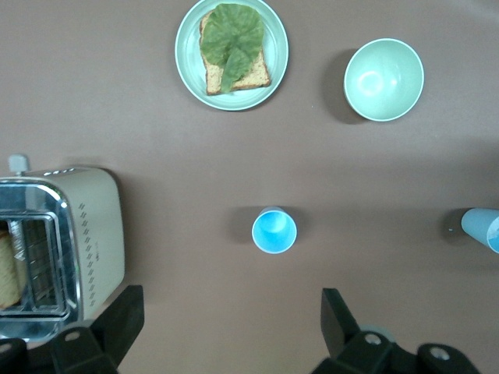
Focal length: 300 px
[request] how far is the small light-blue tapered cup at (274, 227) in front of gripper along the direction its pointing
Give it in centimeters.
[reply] 42.5 centimeters.
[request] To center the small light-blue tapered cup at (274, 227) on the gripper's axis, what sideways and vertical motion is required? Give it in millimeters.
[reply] Right by 54 millimeters and down by 49 millimeters.
